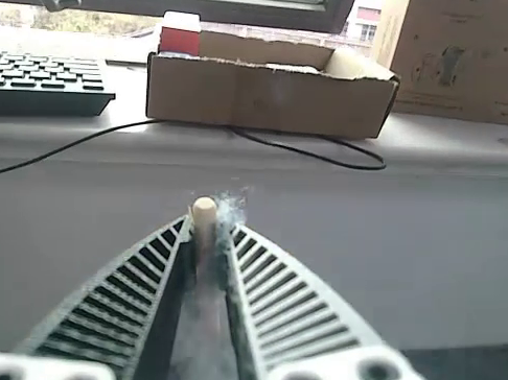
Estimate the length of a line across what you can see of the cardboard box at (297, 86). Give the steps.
True size ≈ 18.5 cm
Opposite edges: (149, 71), (394, 96)
Size in the image = √((394 - 149)² + (96 - 71)²) = 246 px
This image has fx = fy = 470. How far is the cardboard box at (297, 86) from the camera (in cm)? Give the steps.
Distance = focal length · true size / size in the image = 470 · 18.5 / 246 = 35.3 cm
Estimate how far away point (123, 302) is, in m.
0.10
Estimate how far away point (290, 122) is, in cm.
35.5
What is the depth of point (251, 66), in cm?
32.9
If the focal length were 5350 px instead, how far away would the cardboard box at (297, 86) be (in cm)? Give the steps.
Distance = focal length · true size / size in the image = 5350 · 18.5 / 246 = 402.3 cm
